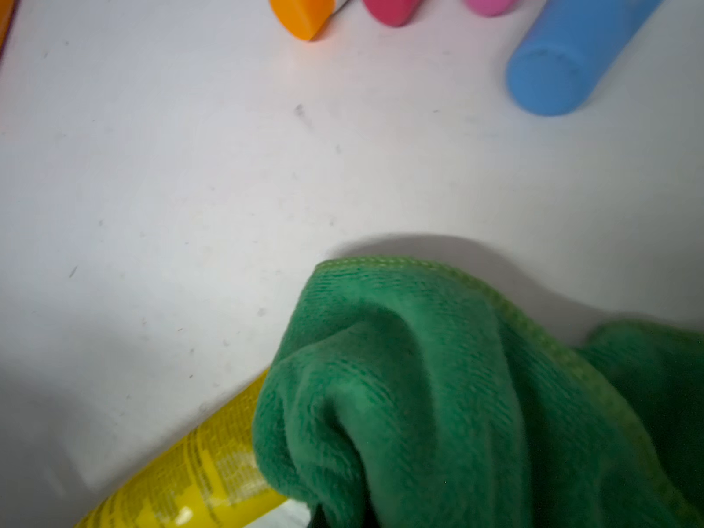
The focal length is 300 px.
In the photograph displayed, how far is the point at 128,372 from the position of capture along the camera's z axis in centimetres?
14.2

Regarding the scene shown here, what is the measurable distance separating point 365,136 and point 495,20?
0.068 metres

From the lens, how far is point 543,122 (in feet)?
0.364

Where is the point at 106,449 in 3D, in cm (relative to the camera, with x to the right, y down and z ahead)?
(-11.7, 8.2, 13.7)

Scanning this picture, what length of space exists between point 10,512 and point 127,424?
8.5 cm

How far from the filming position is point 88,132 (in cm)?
19.0

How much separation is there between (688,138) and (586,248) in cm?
4.6

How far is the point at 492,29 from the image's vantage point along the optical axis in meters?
0.123

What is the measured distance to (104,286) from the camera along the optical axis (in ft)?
0.518

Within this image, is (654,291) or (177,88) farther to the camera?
(177,88)

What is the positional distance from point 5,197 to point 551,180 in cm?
33.5

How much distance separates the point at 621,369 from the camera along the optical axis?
90 millimetres

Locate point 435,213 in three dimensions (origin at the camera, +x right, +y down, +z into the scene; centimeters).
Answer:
(3.2, -1.8, 11.5)

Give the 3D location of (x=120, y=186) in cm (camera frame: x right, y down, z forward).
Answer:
(-13.7, -4.3, 17.0)

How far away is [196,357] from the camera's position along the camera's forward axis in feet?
0.435

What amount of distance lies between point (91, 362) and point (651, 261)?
0.242m

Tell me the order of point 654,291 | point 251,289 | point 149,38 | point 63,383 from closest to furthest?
1. point 654,291
2. point 251,289
3. point 63,383
4. point 149,38

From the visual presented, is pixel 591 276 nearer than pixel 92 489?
Yes

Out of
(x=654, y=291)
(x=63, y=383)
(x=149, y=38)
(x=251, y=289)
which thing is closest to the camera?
(x=654, y=291)

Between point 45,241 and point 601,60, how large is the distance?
28.9 centimetres

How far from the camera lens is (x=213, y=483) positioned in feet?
0.349

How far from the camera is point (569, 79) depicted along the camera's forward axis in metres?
0.095

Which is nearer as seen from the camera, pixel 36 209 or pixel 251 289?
pixel 251 289
